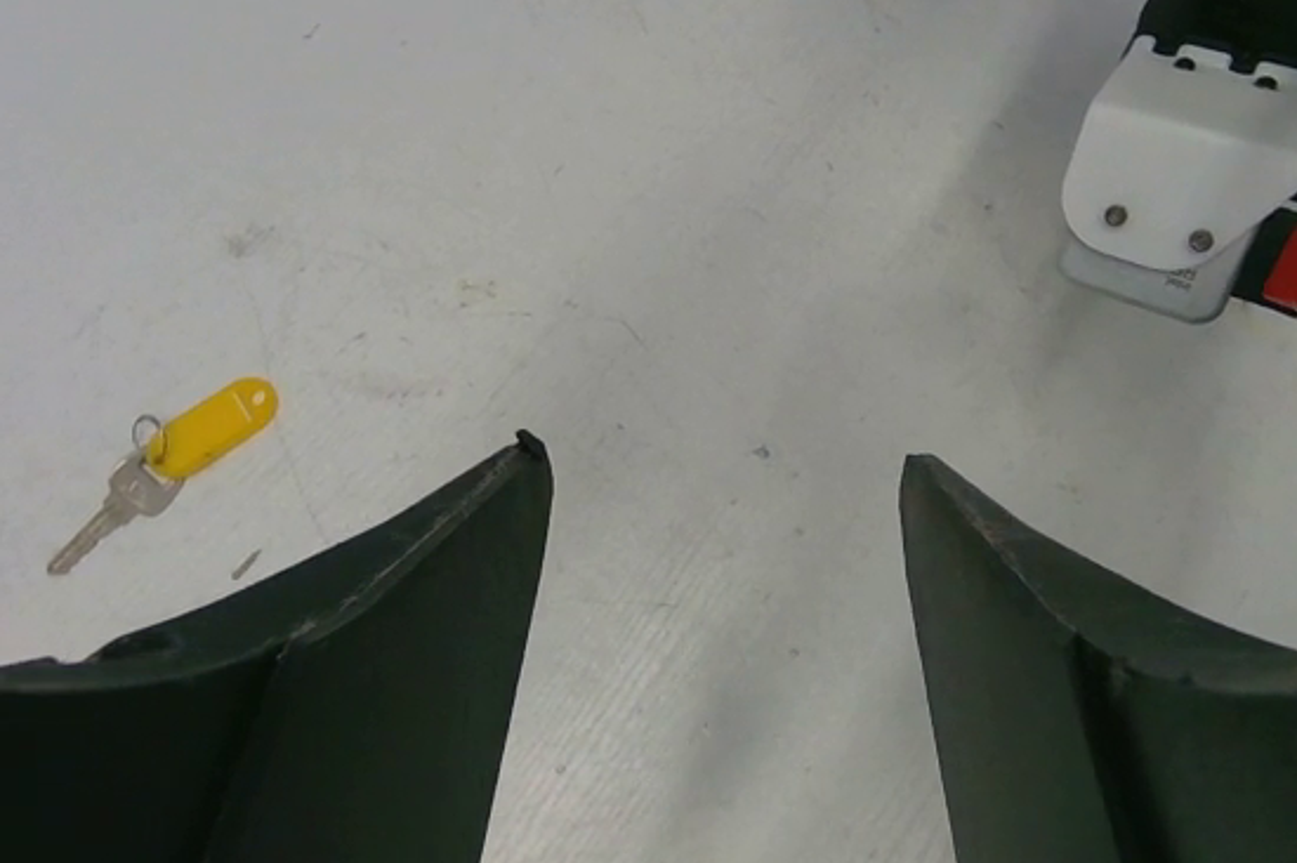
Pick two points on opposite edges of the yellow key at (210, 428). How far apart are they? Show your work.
Physical span ~ 5.0 cm
Edge pixels: (151, 468), (272, 387)
Span in the image = sqrt((272 - 151)**2 + (468 - 387)**2) = 146 px
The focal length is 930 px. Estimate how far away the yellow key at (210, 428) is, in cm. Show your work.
Depth = focal length * physical span / span in the image = 930 * 5.0 / 146 = 31.8 cm
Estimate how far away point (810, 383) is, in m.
0.339
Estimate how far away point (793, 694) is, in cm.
30.1
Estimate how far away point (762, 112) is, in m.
0.380
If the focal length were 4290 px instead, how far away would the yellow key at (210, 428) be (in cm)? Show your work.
Depth = focal length * physical span / span in the image = 4290 * 5.0 / 146 = 146.9 cm
